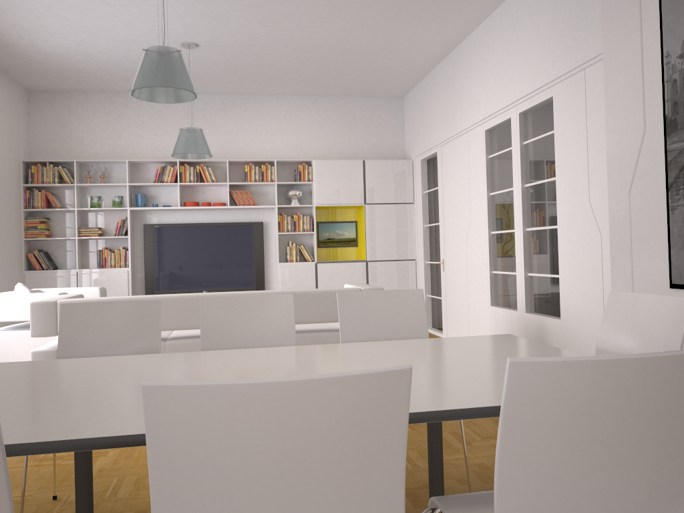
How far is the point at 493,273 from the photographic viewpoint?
6.19 metres

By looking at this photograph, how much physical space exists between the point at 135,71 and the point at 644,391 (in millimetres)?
7522

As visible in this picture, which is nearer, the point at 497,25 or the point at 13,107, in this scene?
the point at 497,25

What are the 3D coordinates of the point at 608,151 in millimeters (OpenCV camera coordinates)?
(1757, -607, 3900)

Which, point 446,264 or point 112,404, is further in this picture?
point 446,264

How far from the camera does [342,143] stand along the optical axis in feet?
29.3

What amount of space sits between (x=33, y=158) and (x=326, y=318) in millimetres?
5745

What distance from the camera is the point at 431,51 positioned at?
7.04 metres

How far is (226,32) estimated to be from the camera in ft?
20.5

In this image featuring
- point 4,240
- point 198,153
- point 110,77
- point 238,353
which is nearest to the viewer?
point 238,353

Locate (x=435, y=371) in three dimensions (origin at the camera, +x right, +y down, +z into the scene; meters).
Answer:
(0.32, 0.43, 2.01)

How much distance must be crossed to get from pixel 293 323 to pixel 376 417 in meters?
1.98

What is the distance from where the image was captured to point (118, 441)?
4.53ft

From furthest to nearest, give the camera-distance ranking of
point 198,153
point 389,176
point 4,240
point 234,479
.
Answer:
point 389,176 > point 4,240 > point 198,153 > point 234,479

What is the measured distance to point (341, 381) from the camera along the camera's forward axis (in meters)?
1.02

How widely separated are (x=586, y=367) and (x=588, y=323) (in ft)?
12.0

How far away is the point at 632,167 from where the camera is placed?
3.68 meters

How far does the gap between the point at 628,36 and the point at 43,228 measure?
7209 mm

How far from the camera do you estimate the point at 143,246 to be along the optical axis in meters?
8.32

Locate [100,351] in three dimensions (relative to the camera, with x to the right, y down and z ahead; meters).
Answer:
(-1.17, 0.52, 2.86)

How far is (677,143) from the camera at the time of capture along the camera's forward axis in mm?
3271

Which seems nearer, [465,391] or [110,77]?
[465,391]

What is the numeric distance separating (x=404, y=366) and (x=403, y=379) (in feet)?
0.08
